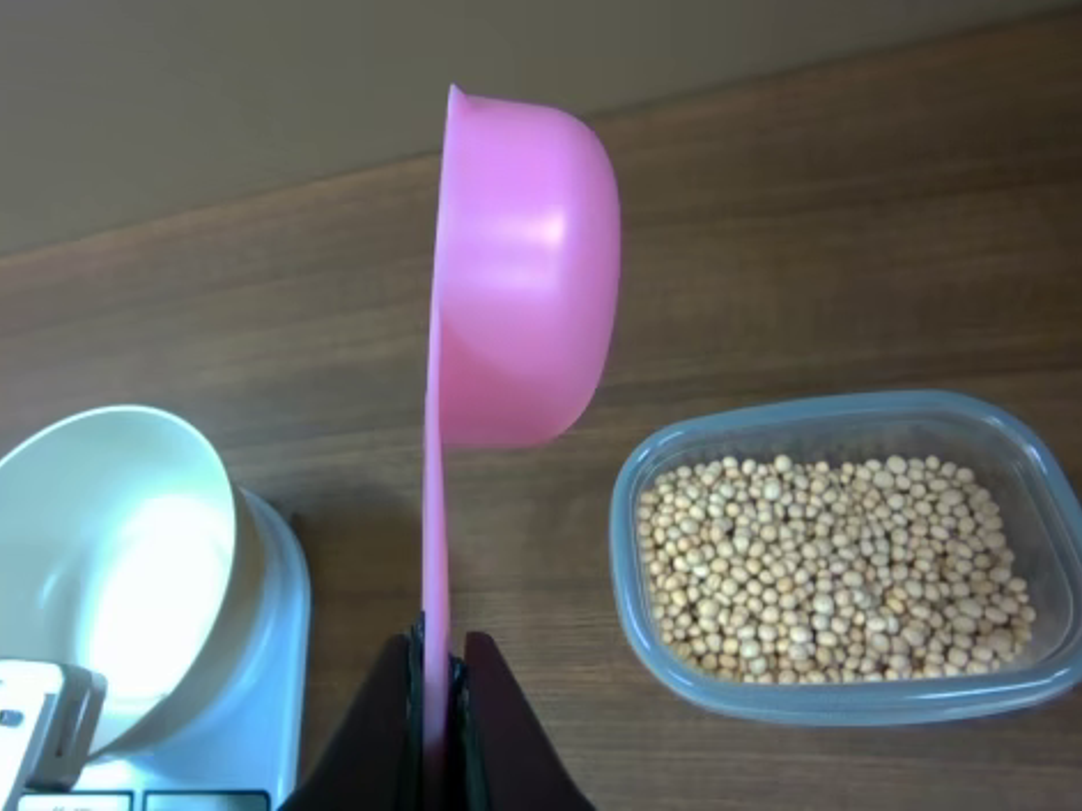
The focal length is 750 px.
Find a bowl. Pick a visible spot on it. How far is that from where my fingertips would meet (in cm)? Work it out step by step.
Where the fingertips would meet: at (438, 669), depth ≈ 9.5 cm
Bowl: at (853, 428), depth ≈ 30.2 cm
Ahead = object depth − fingertip depth = 30.2 − 9.5 = 20.7 cm
Right of the fingertips ≈ 16.9 cm
Down from the fingertips ≈ -2.2 cm
Distance = √(ahead² + right² + down²) = √(20.7² + 16.9² + (-2.2)²) = 26.8 cm
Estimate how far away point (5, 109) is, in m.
0.522
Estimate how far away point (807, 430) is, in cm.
30.5
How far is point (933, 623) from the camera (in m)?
0.279
